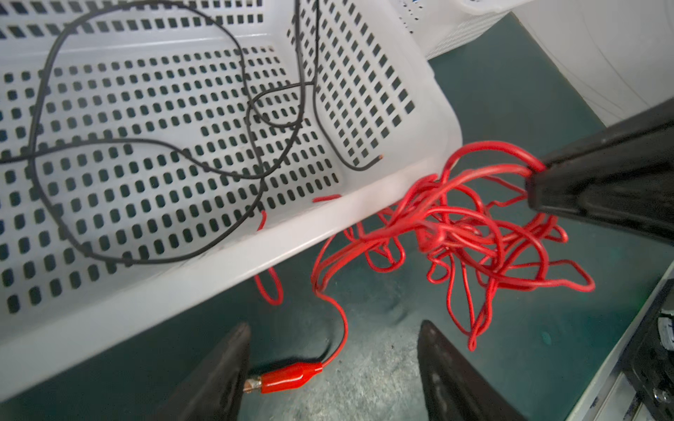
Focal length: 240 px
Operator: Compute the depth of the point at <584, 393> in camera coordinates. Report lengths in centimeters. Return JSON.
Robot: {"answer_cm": 23.4}
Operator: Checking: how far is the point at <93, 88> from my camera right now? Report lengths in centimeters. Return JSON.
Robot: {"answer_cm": 19.2}
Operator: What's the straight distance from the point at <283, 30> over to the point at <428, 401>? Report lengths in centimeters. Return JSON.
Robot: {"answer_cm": 30.6}
